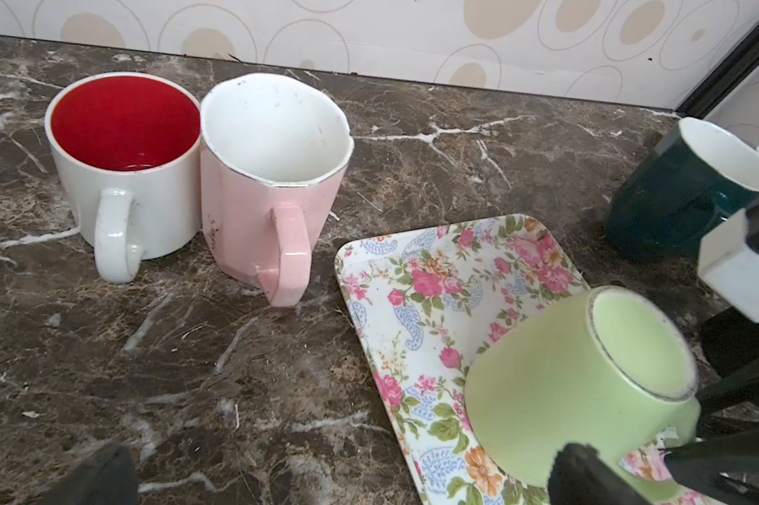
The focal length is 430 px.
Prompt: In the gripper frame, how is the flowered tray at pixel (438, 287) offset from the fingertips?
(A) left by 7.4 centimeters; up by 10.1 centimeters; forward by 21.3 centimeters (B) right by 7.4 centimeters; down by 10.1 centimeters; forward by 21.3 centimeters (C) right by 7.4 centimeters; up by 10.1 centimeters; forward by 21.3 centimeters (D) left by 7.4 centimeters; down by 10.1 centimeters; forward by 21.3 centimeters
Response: (B)

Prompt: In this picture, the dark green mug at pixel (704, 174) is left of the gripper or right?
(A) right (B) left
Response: (A)

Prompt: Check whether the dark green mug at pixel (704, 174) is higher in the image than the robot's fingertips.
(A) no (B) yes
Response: (B)

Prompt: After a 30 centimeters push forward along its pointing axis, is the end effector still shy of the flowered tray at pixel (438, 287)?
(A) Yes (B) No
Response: (B)

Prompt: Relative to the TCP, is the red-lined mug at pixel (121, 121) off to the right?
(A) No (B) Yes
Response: (A)

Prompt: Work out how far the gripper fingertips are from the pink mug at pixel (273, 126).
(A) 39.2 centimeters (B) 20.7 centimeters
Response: (B)

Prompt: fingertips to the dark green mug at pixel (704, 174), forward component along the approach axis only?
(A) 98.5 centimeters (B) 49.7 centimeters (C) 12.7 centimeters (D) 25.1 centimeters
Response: (D)

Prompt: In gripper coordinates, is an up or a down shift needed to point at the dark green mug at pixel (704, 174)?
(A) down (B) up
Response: (A)

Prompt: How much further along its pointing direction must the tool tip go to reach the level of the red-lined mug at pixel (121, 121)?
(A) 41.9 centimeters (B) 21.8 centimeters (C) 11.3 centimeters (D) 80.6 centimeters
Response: (B)

